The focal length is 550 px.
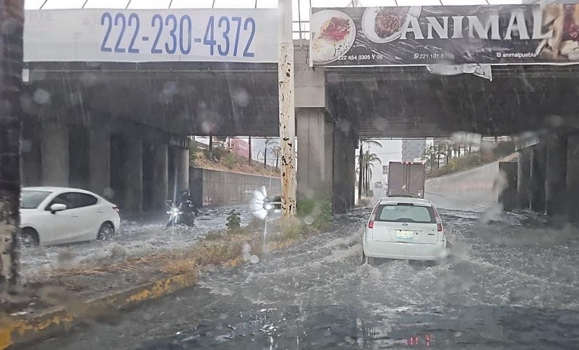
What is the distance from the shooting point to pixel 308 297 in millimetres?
8398

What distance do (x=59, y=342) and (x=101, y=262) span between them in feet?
14.7

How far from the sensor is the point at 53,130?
24.5m

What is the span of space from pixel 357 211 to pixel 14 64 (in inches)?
1178

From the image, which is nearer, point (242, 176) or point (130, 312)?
point (130, 312)

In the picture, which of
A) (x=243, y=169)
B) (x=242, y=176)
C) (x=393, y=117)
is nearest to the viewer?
(x=393, y=117)

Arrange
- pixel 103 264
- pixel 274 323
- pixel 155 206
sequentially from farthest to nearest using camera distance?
pixel 155 206, pixel 103 264, pixel 274 323

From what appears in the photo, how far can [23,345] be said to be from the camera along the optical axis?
571 centimetres

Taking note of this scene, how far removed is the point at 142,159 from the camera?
33.3 metres

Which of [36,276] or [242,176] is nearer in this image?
[36,276]

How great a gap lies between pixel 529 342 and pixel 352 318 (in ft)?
6.83

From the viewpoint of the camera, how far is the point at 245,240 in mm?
13812

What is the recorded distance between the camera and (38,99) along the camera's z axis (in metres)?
22.4

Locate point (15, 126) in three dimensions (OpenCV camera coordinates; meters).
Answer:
(-3.45, -0.61, 7.00)

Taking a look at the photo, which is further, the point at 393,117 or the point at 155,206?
the point at 155,206

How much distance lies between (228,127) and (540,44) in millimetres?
19983

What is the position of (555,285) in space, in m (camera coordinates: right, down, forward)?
(4.67, 1.95, 9.75)

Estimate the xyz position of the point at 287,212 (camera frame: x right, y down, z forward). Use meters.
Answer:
(-0.07, 1.12, 16.59)

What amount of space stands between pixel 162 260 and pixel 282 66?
7.40 metres

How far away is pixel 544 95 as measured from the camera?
22.4 metres

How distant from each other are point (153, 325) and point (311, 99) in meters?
14.0

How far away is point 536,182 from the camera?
38.7m

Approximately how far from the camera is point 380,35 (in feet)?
58.7
